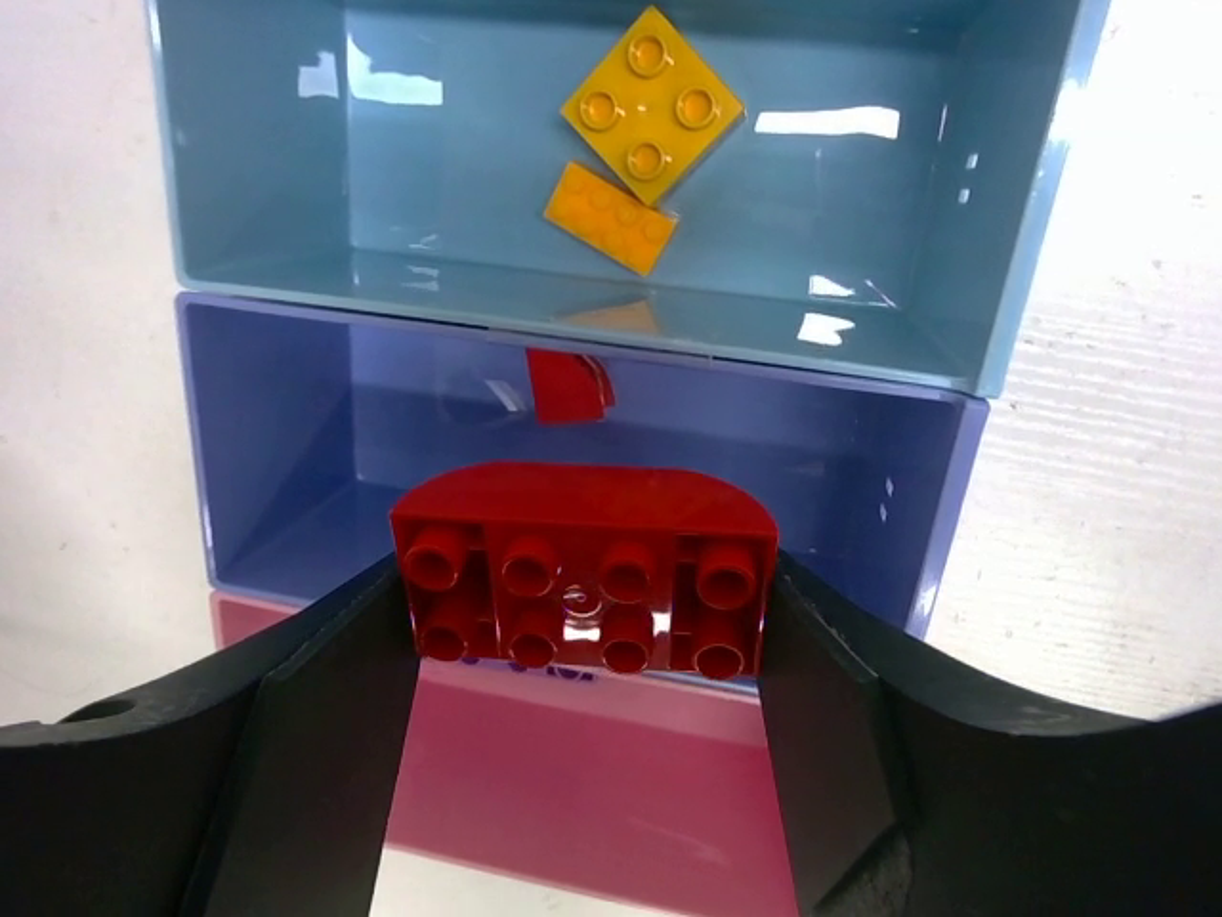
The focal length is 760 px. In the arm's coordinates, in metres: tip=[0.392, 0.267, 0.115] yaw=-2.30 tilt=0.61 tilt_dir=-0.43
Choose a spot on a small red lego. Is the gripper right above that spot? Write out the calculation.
Small red lego: pixel (625, 572)
Where the gripper would land: (588, 561)
Offset right in the picture ≈ 0.013 m
Offset up in the picture ≈ 0.010 m
Picture right, in the arm's axes = (cos(yaw), sin(yaw)) = (cos(-2.30), sin(-2.30)) = (-0.666, -0.746)
Picture up, in the arm's axes = (-sin(yaw), cos(yaw)) = (0.746, -0.666)
Move = offset right * picture right + offset up * picture up = 0.013 * (-0.666, -0.746) + 0.010 * (0.746, -0.666) = (-0.001, -0.016) m
Goal = tip + move = (0.392, 0.267) + (-0.001, -0.016) = (0.391, 0.251) m
Length of the move = sqrt((-0.001)^2 + (-0.016)^2) = 0.016 m
Lined up (within 0.02 m)? 0.016 < 0.02, so yes
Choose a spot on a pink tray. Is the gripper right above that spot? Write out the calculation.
Pink tray: pixel (600, 784)
Where the gripper would land: (588, 561)
Offset right in the picture ≈ -0.011 m
Offset up in the picture ≈ -0.100 m
Picture right, in the arm's axes = (cos(yaw), sin(yaw)) = (cos(-2.30), sin(-2.30)) = (-0.666, -0.746)
Picture up, in the arm's axes = (-sin(yaw), cos(yaw)) = (0.746, -0.666)
Move = offset right * picture right + offset up * picture up = -0.011 * (-0.666, -0.746) + (-0.100) * (0.746, -0.666) = (-0.067, 0.075) m
Goal = tip + move = (0.392, 0.267) + (-0.067, 0.075) = (0.325, 0.342) m
Length of the move = sqrt((-0.067)^2 + 0.075^2) = 0.101 m
Lined up (within 0.02 m)? 0.101 >= 0.02, so no
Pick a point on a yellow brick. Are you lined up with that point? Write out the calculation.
Yellow brick: pixel (652, 109)
Where the gripper would land: (588, 561)
Offset right in the picture ≈ 0.004 m
Offset up in the picture ≈ 0.090 m
Picture right, in the arm's axes = (cos(yaw), sin(yaw)) = (cos(-2.30), sin(-2.30)) = (-0.666, -0.746)
Picture up, in the arm's axes = (-sin(yaw), cos(yaw)) = (0.746, -0.666)
Move = offset right * picture right + offset up * picture up = 0.004 * (-0.666, -0.746) + 0.090 * (0.746, -0.666) = (0.064, -0.063) m
Goal = tip + move = (0.392, 0.267) + (0.064, -0.063) = (0.456, 0.204) m
Length of the move = sqrt(0.064^2 + (-0.063)^2) = 0.090 m
Lined up (within 0.02 m)? 0.090 >= 0.02, so no
